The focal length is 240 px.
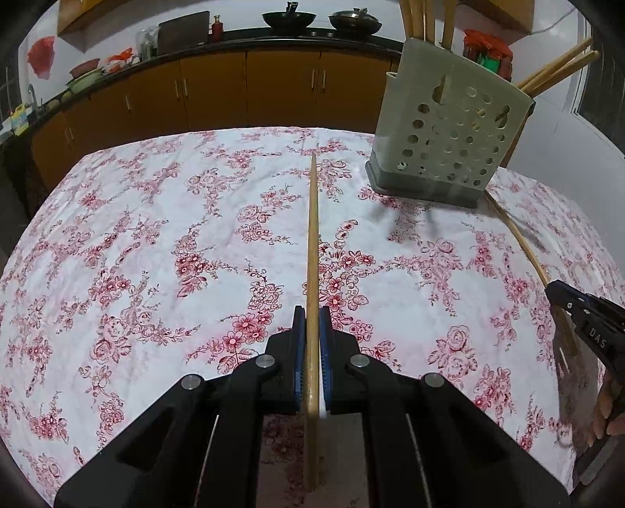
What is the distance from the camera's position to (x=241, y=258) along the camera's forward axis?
0.154m

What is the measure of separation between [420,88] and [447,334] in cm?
17.1

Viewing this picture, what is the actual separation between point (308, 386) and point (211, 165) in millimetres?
224

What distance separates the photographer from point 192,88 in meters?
0.972

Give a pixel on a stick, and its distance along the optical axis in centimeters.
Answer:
(311, 242), 15.8 centimeters

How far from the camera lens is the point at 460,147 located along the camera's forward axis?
168 millimetres

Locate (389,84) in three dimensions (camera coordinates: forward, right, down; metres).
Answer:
(0.157, 0.065, -0.142)

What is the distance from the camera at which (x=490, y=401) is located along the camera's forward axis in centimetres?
9.8

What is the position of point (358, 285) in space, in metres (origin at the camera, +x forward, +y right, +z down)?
(0.148, 0.029, 0.019)

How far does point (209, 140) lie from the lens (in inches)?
10.38

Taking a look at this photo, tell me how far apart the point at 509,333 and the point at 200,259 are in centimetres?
23.1

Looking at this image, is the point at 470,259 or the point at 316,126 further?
the point at 316,126

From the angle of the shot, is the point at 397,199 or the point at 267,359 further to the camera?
the point at 397,199

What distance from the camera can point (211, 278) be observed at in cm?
14.3

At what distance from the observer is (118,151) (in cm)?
25.8

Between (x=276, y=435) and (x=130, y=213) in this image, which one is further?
(x=130, y=213)

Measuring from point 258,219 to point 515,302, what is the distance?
223mm

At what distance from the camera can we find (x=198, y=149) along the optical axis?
0.813 ft
